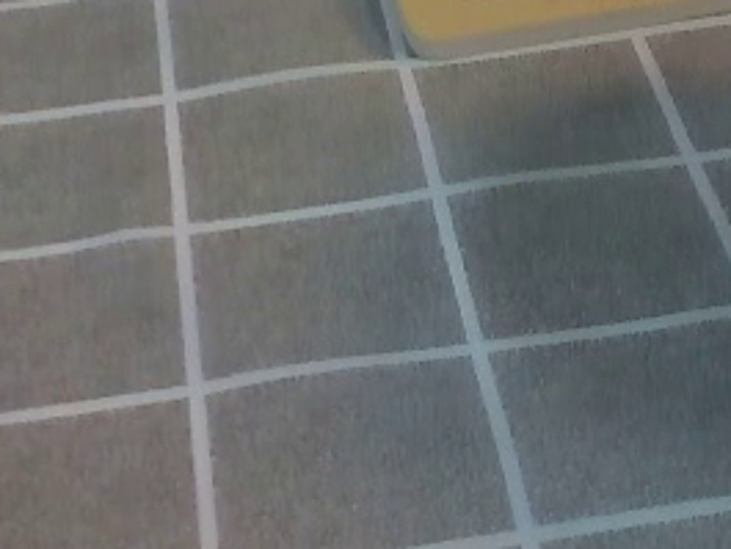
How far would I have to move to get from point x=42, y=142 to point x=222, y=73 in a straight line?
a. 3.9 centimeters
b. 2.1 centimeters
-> a. 3.9 centimeters
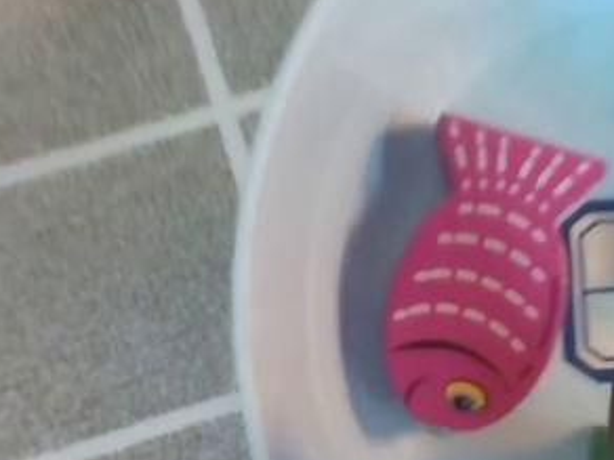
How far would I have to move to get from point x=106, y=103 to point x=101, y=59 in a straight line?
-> 0.6 centimeters
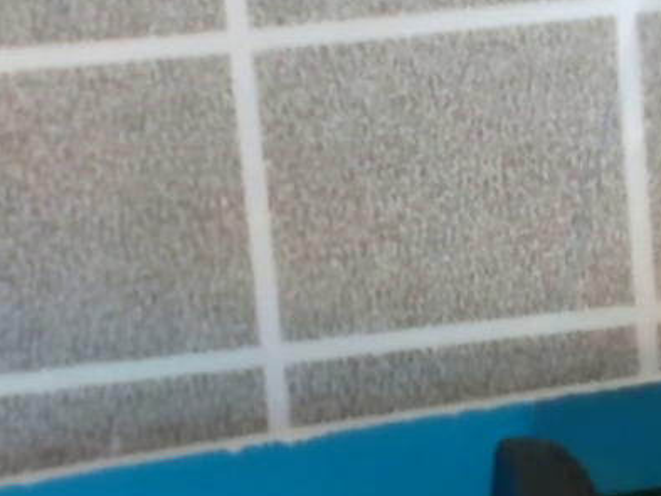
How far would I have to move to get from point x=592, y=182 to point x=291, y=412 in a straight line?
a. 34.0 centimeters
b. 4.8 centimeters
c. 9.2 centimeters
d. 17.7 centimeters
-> b. 4.8 centimeters
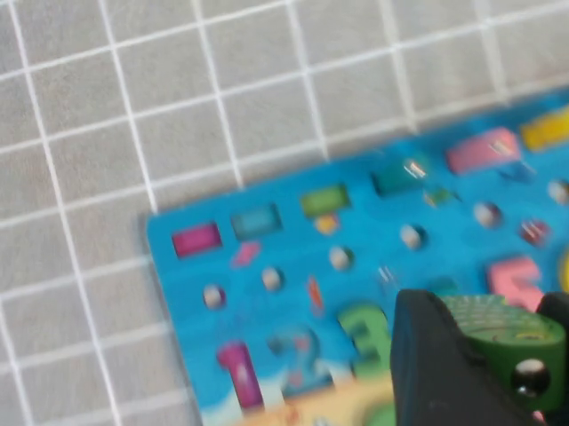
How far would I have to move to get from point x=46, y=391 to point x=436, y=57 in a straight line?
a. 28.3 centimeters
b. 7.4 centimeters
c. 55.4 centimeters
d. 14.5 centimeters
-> a. 28.3 centimeters
